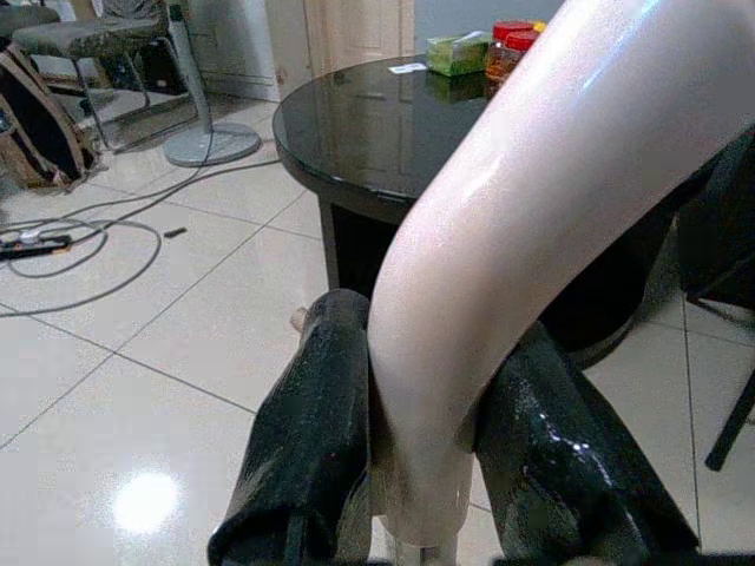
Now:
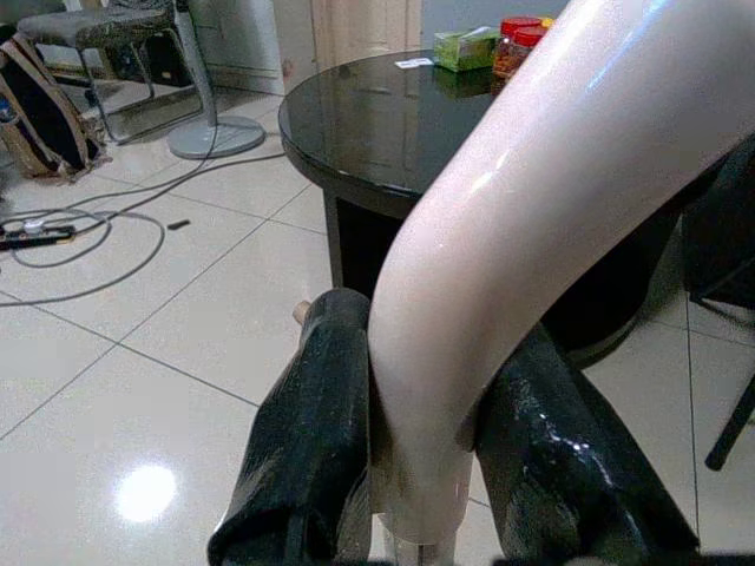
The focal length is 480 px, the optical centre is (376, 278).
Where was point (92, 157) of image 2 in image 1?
[88, 166]
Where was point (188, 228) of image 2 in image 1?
[184, 235]
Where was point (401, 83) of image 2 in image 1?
[395, 88]
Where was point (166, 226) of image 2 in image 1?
[163, 234]
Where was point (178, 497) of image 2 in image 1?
[178, 506]
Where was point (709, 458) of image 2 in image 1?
[709, 457]
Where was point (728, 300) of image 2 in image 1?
[725, 299]
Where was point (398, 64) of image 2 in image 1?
[392, 69]
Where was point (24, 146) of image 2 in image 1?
[19, 156]
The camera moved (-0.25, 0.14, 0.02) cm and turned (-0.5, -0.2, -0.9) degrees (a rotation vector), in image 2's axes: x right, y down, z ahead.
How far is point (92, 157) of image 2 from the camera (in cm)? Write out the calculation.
In image 1: (88, 166)
Lens distortion: small
Corrected for the turn = (88, 166) rotated by (0.5, 0.2, 0.9) degrees = (91, 157)
Shift in x = 91 - 92 = -1 px, too small to triangulate
Estimated depth ≈ 162.8 cm
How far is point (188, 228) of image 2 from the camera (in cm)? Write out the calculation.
In image 1: (184, 235)
Lens distortion: small
Corrected for the turn = (184, 235) rotated by (0.5, 0.2, 0.9) degrees = (187, 228)
Shift in x = 187 - 188 = -1 px, too small to triangulate
Estimated depth ≈ 128.6 cm
